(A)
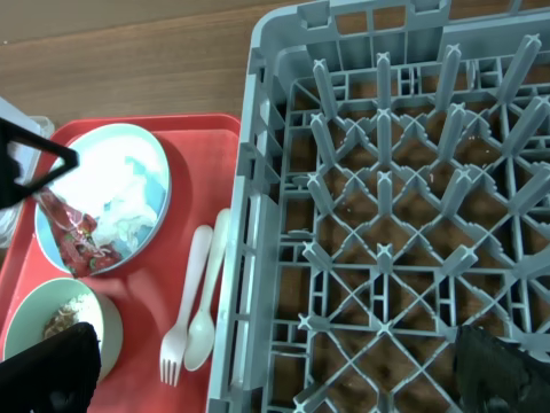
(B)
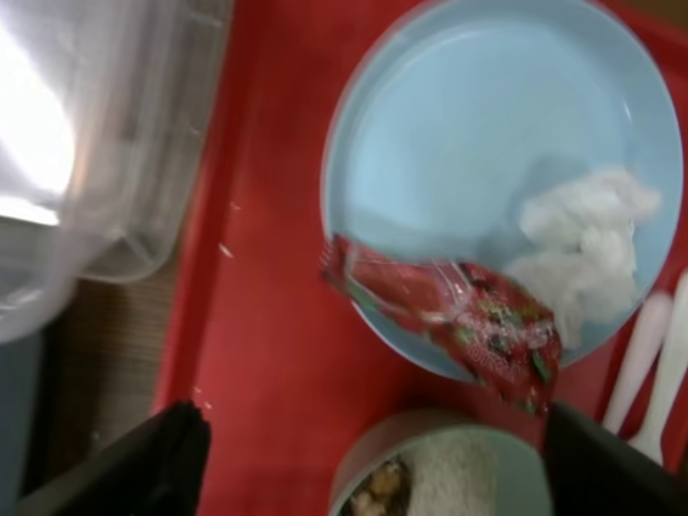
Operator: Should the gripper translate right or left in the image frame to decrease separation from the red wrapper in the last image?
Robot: right
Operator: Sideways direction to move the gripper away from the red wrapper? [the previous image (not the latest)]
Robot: right
